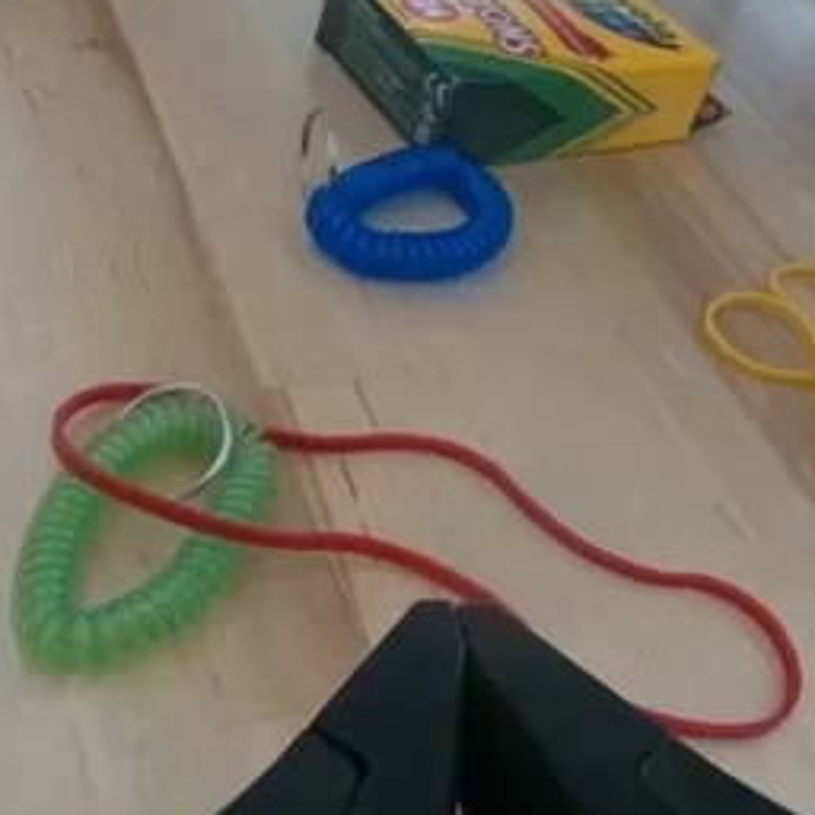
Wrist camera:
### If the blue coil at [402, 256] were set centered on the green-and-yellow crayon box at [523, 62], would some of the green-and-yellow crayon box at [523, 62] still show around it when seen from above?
yes

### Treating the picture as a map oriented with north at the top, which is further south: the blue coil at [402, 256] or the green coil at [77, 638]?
the green coil

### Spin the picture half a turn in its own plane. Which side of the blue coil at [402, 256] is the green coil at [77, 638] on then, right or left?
right

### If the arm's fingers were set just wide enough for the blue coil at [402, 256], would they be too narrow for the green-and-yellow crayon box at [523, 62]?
yes

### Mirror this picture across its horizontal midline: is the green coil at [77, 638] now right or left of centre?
left

